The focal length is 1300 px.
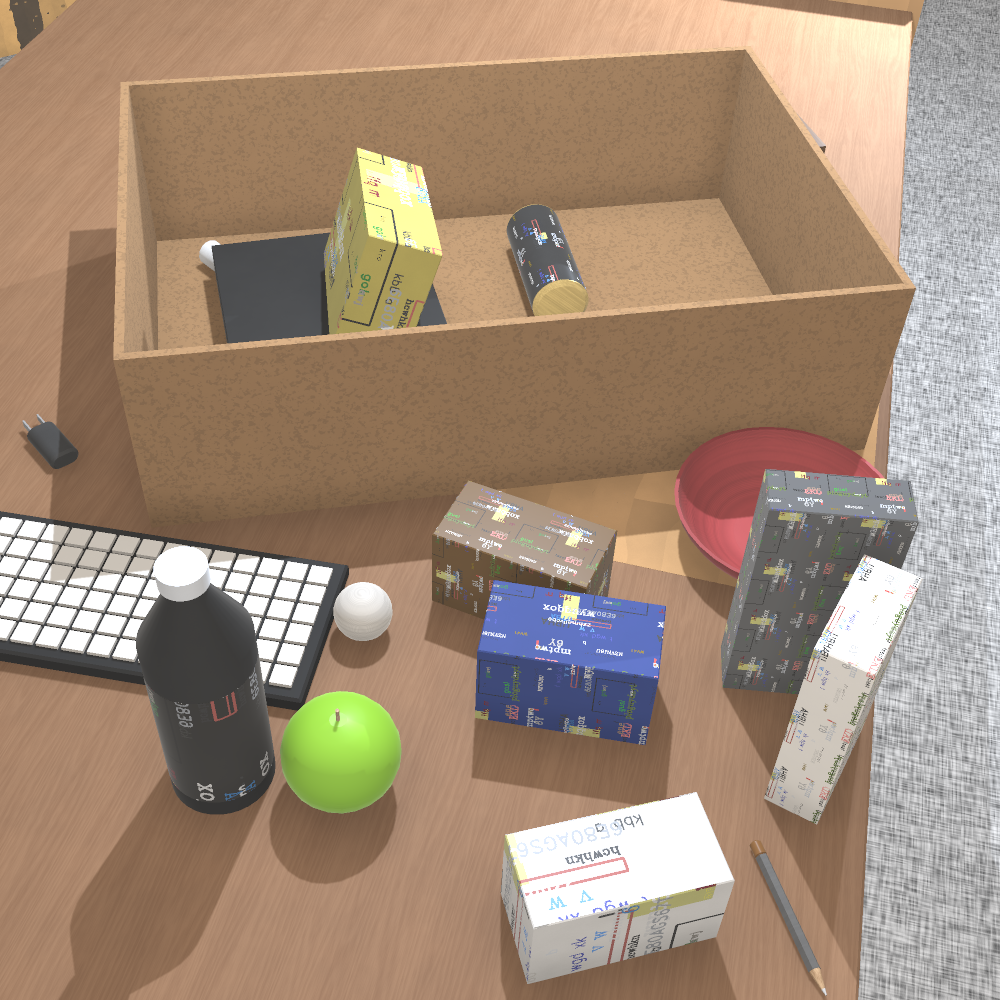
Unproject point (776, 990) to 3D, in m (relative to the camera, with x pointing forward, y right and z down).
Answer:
(0.780, 0.166, 0.294)

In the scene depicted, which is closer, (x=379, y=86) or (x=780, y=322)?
(x=780, y=322)

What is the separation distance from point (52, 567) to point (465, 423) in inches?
12.95

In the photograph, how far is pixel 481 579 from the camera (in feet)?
3.09

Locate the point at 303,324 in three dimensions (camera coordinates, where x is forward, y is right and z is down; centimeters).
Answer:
(114.5, -17.3, -15.5)

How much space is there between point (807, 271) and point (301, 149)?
494mm

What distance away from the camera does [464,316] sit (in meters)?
1.23

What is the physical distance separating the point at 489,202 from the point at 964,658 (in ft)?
3.21

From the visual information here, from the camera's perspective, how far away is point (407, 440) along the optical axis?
1.01 meters

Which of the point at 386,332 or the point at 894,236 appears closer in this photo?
the point at 386,332

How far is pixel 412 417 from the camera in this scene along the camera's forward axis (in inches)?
39.20

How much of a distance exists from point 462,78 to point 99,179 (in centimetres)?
41.8

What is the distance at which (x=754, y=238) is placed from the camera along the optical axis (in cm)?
129.8

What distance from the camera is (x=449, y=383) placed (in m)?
0.98

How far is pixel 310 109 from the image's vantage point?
1225 millimetres

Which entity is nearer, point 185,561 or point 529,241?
point 185,561

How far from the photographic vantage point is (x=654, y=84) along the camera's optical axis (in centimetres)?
127.5
